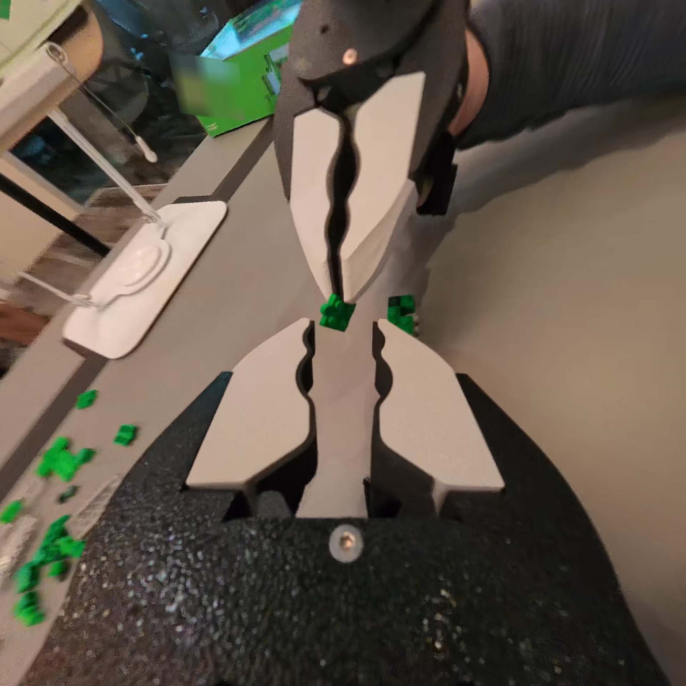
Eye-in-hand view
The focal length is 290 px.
(1) Please report the distance between the lens and the spot at <33, 143>. Reply in plain English.
Solution: 258.8 centimetres, roughly.
(2) Seen from the camera, which is farther off, the spot at <528, 112> or the spot at <189, 327>? Reply in plain English.
Solution: The spot at <189, 327> is farther.
(3) Camera distance of the spot at <286, 305>? Reply in plain English.
Solution: Its depth is about 24.7 centimetres.
(4) Please report the distance between the lens and the spot at <372, 59>. Reply in plain English.
Solution: Looks like 11.9 centimetres.
